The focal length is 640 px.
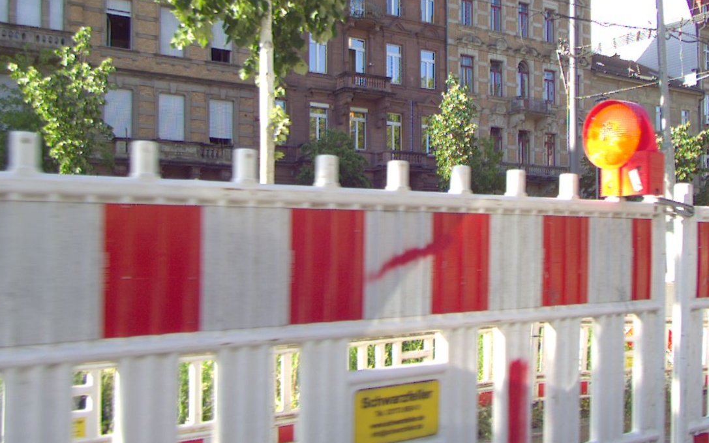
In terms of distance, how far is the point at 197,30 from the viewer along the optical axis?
4.35ft

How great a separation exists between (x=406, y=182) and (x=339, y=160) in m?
9.80

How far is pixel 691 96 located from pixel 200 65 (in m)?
55.1

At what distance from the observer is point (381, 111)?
3405 cm

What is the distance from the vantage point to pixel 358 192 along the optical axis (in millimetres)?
28570

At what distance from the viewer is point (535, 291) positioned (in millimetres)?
1793

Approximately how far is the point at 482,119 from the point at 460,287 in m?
38.0

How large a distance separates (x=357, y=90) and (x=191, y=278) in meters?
21.2

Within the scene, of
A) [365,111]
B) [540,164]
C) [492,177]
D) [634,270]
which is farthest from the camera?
[540,164]

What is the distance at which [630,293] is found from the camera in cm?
201

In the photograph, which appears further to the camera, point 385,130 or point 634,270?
point 385,130

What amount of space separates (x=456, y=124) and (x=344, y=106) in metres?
16.0

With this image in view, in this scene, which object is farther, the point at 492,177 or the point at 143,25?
the point at 492,177

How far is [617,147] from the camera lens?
120ft

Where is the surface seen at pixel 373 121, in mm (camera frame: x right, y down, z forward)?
(1000, -5135, 34422)

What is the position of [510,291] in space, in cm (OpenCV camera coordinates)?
(41, 18, 171)

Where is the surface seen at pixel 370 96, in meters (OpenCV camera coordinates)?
(0.82, -6.39, 34.39)

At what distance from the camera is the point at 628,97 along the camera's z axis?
45427 mm

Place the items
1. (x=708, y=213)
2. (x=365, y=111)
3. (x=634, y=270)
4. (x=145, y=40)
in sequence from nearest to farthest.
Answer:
(x=145, y=40) → (x=634, y=270) → (x=365, y=111) → (x=708, y=213)

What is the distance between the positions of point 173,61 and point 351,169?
2628cm

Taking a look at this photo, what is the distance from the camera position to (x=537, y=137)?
134 ft

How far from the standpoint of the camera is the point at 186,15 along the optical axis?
131 cm

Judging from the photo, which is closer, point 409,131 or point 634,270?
point 634,270
